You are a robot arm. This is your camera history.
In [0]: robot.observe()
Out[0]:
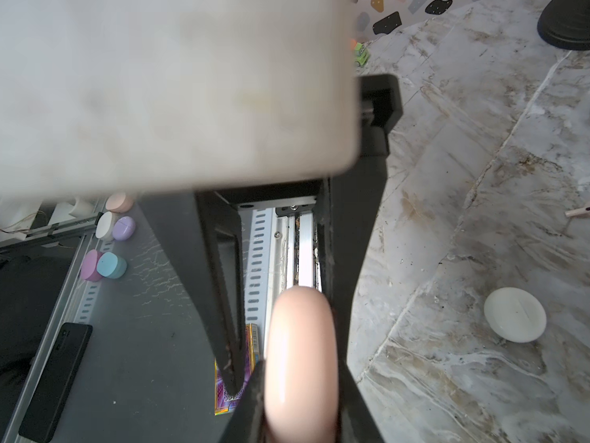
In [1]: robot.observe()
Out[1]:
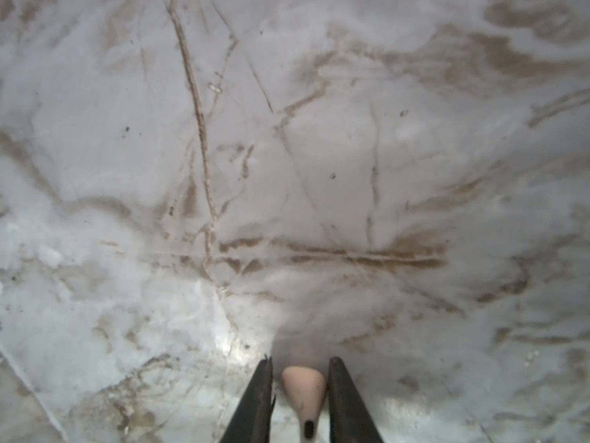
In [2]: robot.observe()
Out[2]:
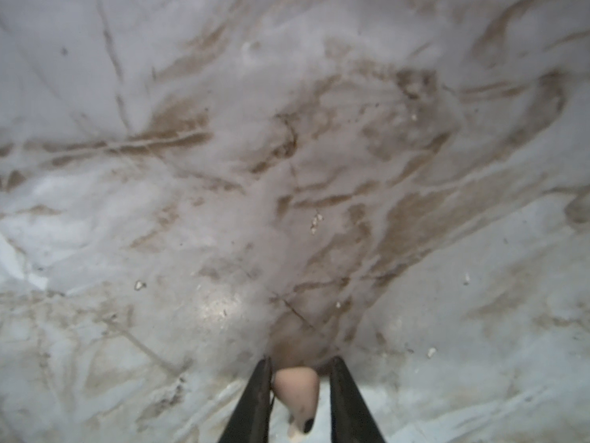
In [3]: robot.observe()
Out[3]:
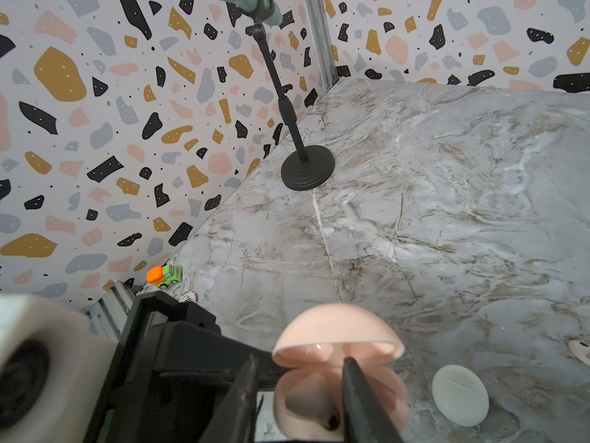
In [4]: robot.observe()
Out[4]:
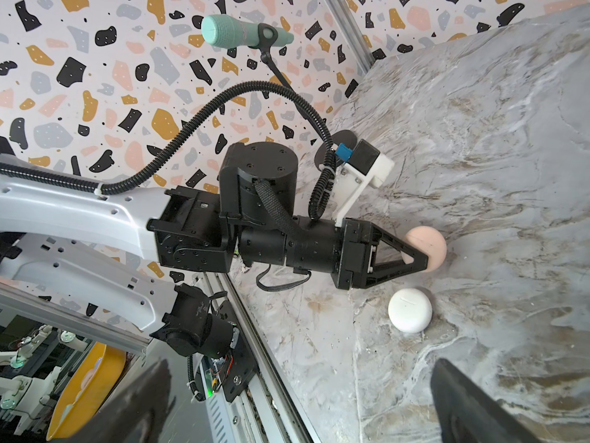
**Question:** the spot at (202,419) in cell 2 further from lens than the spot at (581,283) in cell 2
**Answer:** Yes

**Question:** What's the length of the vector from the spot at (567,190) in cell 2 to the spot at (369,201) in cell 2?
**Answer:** Around 57 millimetres, point to point.

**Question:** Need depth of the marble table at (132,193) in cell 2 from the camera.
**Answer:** About 86 millimetres from the camera.

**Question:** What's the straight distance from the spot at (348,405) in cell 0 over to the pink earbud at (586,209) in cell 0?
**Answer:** Estimated: 366 millimetres.

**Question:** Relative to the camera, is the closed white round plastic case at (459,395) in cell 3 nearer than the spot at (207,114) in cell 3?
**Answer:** Yes

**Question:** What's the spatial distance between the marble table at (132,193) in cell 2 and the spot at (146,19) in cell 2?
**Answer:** Looks like 46 millimetres.

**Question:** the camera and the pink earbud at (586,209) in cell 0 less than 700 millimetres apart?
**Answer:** Yes

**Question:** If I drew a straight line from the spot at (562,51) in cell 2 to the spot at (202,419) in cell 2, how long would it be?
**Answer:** About 161 millimetres apart.

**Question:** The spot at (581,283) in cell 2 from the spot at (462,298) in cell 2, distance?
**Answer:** Roughly 36 millimetres.

